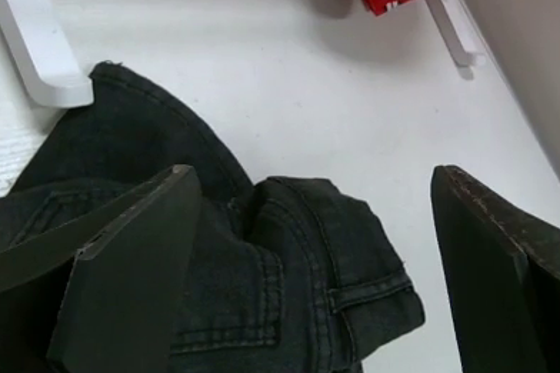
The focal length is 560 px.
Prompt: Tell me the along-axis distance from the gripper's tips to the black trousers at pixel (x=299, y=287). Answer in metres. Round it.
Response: Roughly 0.03 metres.

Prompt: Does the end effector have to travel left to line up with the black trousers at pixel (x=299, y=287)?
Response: Yes.

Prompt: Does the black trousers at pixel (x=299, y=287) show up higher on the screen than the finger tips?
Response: No.

